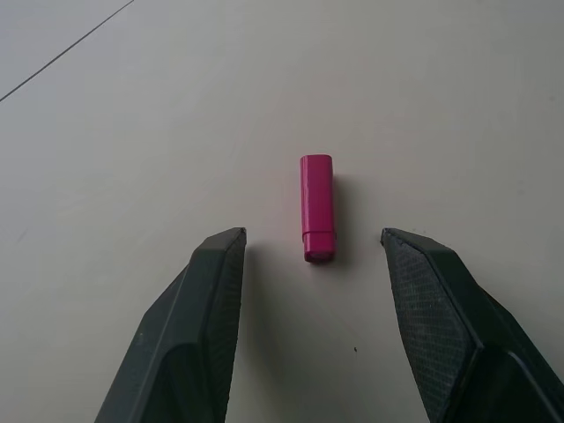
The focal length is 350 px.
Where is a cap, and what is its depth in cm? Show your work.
Position in the image: (317, 207)
Endpoints: (315, 154), (320, 262)
Span in the image = sqrt((320 - 315)^2 + (262 - 154)^2) = 108 px
Actual span: about 3.2 cm
Distance = focal length * actual span / span in the image = 350 * 3.2 / 108 = 10.4 cm
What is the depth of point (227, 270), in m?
0.076
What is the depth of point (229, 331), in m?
0.077
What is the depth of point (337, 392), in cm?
8.6
